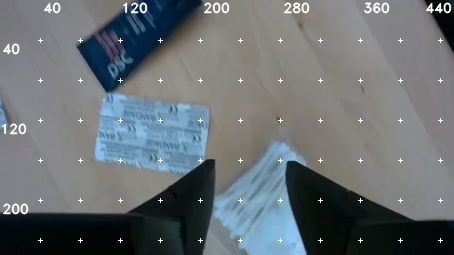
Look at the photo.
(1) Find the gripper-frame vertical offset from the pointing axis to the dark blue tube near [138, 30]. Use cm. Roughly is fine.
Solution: up 7 centimetres
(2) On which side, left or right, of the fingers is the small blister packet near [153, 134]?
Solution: left
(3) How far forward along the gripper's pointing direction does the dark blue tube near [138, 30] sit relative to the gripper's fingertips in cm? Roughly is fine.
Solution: 8 centimetres
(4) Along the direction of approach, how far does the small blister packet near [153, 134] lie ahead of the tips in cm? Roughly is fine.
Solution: 8 centimetres
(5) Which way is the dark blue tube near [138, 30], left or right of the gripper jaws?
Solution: left
